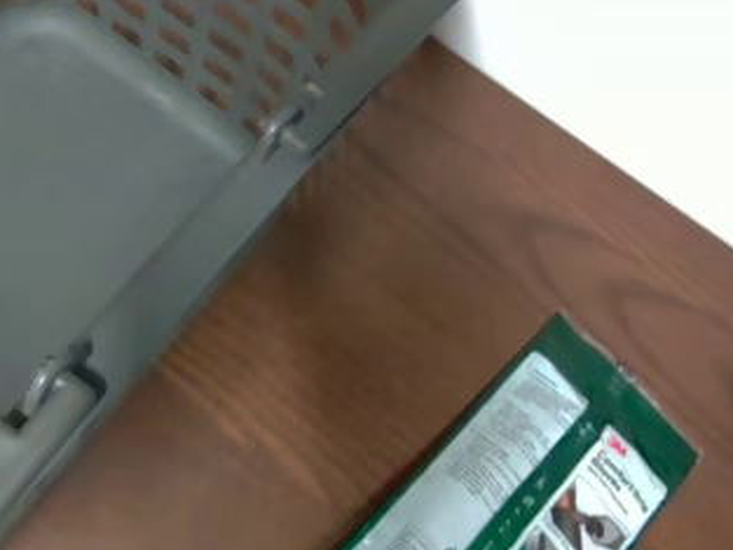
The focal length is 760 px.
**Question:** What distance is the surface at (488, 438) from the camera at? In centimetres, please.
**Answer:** 48.6 centimetres

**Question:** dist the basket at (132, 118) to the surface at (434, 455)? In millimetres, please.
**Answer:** 300 millimetres

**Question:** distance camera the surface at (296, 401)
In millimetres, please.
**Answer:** 480 millimetres

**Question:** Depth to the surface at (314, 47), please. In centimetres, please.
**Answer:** 43.3 centimetres

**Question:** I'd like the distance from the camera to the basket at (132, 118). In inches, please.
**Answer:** 20.2 inches

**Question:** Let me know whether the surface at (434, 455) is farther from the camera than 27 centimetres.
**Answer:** yes

